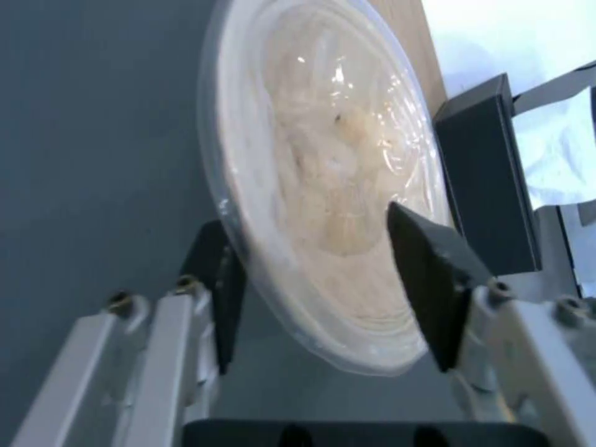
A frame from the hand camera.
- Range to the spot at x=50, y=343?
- roughly 11.0 cm
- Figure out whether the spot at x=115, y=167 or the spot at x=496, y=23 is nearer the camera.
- the spot at x=115, y=167
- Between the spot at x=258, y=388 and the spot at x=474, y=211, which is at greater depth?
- the spot at x=474, y=211
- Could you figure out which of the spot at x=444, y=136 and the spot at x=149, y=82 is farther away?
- the spot at x=444, y=136
